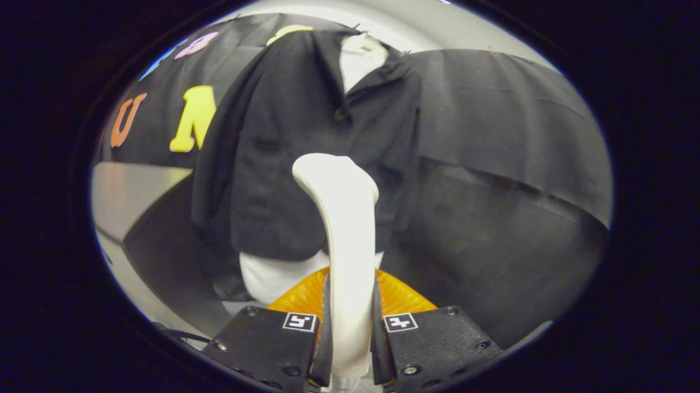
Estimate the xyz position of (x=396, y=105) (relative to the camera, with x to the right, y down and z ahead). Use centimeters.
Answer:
(9.0, -23.4, 32.7)

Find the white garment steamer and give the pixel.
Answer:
(344, 229)

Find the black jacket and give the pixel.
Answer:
[284,164]

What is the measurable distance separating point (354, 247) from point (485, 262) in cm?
60.1

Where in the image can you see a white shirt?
[358,60]

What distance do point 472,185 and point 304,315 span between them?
61.1 cm

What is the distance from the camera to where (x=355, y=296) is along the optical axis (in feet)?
0.320

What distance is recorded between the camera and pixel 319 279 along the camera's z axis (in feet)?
0.373

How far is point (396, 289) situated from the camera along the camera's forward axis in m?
0.100

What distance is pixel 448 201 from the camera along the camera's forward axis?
57.4 cm

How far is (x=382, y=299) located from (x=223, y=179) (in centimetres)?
36.3

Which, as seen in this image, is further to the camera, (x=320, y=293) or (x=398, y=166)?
(x=398, y=166)

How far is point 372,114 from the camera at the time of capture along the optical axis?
1.037 ft

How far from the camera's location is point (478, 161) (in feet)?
1.462

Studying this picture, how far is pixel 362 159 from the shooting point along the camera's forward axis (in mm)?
329

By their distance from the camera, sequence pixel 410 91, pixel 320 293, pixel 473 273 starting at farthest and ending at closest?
pixel 473 273 → pixel 410 91 → pixel 320 293

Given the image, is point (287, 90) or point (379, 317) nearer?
point (379, 317)

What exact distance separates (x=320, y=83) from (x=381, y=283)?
358 mm

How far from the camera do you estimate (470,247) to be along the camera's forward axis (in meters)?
0.502

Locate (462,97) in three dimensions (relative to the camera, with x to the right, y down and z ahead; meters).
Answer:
(0.393, -0.424, 0.444)

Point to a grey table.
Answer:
(131, 191)
